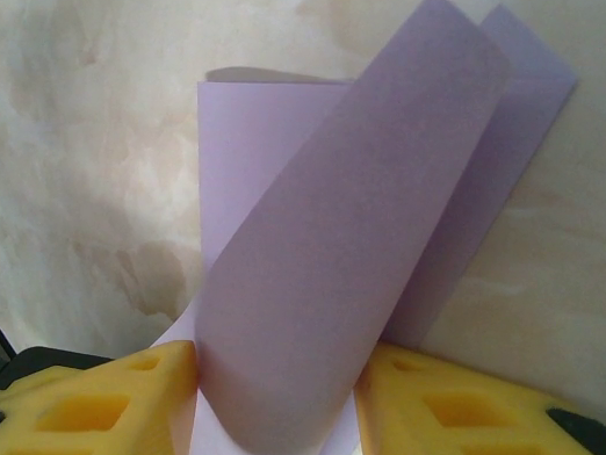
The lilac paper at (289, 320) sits 1.7 centimeters from the gripper's fingertips.
